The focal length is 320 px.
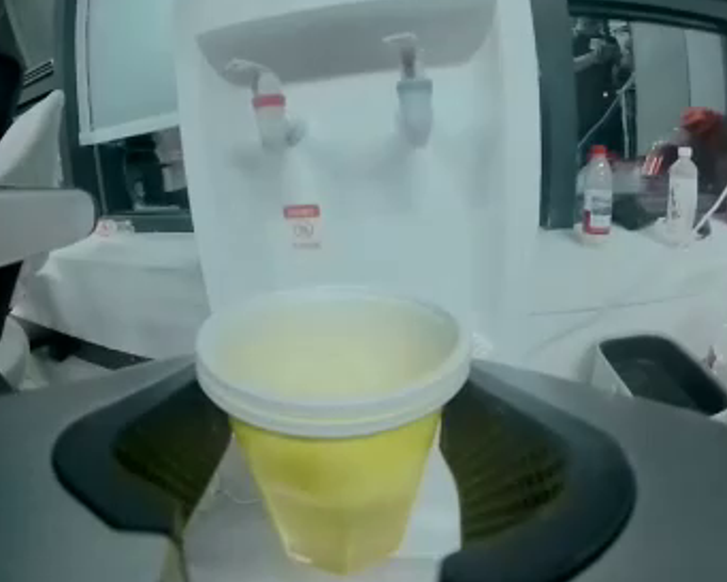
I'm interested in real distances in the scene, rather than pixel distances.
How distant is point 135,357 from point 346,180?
0.991m

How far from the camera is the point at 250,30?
7.50 inches

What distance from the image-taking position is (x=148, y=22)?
2.350 ft

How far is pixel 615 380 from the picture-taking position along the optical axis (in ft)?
1.805

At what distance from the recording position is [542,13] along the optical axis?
1.868ft

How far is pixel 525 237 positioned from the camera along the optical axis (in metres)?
0.246

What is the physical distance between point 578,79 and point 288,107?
40.60 inches

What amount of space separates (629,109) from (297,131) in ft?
4.094

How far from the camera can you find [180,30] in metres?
0.189

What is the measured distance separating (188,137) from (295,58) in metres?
0.118

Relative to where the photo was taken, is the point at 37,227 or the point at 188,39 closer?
the point at 37,227

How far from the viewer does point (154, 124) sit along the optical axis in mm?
902

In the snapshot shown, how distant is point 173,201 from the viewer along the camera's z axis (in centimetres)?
110.2

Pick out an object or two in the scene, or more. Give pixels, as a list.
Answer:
- yellow cup (333, 433)
- black tray (664, 365)
- white water dispenser (350, 69)

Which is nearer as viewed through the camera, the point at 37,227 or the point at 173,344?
the point at 37,227

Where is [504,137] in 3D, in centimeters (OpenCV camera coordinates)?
(11.1, -11.2, 21.8)

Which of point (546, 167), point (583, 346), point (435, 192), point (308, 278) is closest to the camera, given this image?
point (435, 192)

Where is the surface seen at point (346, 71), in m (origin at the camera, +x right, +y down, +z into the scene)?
(-0.012, -0.179, 0.222)
